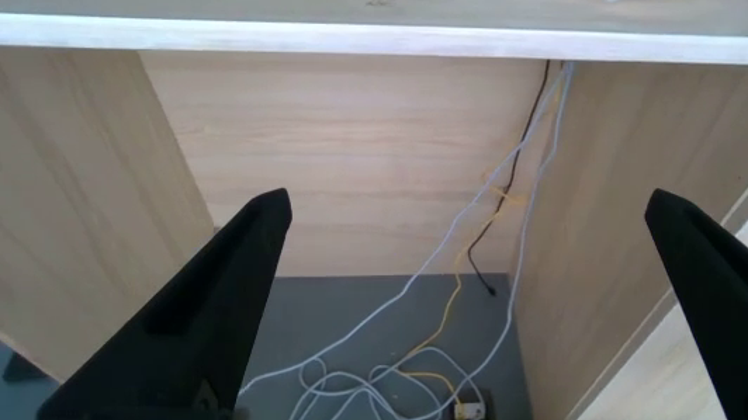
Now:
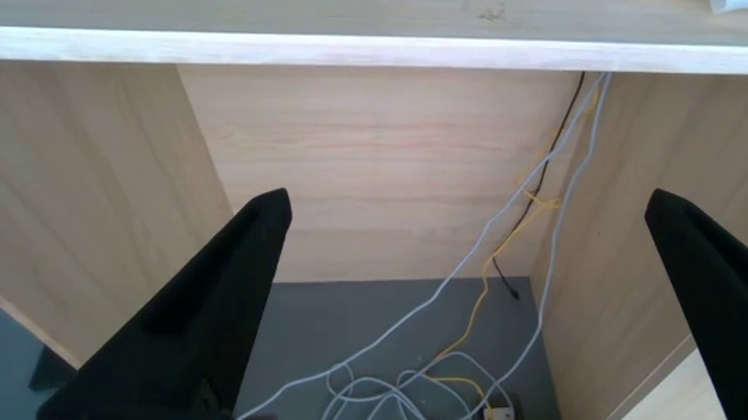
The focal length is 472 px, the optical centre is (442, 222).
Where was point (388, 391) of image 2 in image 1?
[360, 385]
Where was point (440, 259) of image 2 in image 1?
[416, 254]
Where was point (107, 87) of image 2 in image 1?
[61, 79]
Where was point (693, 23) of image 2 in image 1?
[581, 10]
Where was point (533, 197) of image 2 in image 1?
[503, 193]
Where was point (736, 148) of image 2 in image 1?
[677, 141]
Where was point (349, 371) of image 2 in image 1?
[322, 365]
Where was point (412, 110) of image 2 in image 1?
[379, 105]
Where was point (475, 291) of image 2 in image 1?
[449, 287]
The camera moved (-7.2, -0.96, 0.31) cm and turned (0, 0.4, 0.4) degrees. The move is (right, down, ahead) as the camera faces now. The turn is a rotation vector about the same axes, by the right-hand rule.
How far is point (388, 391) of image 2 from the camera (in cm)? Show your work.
Match in image 1: (360, 385)
Lens distortion: small
With the camera's turn undone = (360, 385) rotated by (0, -0.4, -0.4) degrees = (358, 386)
Parallax in x = 358 - 388 = -30 px
Pixels from centre = 358 - 442 = -84 px
Depth = (focal length × move right - pixels from centre × move ahead) / parallax = (472 × (-7.2) - (-84) × 0.31) / (-30) = (-3398.4 - (-26.04)) / (-30) = -3372.36 / (-30) = 112.4 cm
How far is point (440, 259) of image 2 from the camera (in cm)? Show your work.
Match in image 1: (416, 254)
Lens distortion: small
With the camera's turn undone = (416, 254) rotated by (0, -0.4, -0.4) degrees = (413, 254)
Parallax in x = 413 - 440 = -27 px
Pixels from centre = 413 - 442 = -29 px
Depth = (focal length × move right - pixels from centre × move ahead) / parallax = (472 × (-7.2) - (-29) × 0.31) / (-27) = (-3398.4 - (-8.99)) / (-27) = -3389.41 / (-27) = 125.5 cm
